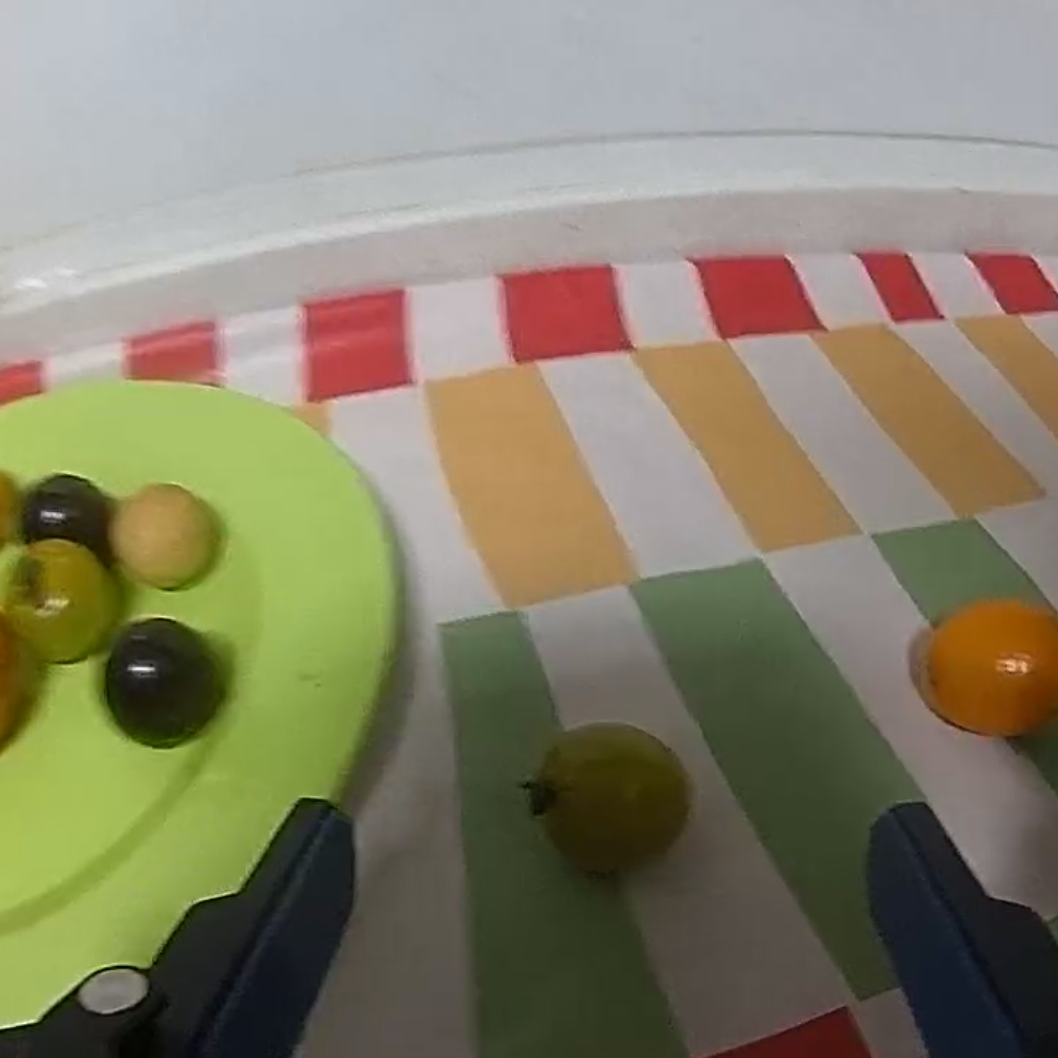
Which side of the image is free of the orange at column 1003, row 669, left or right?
left

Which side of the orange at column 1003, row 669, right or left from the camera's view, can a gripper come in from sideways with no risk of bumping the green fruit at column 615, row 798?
right

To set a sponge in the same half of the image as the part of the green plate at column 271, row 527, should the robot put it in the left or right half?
left

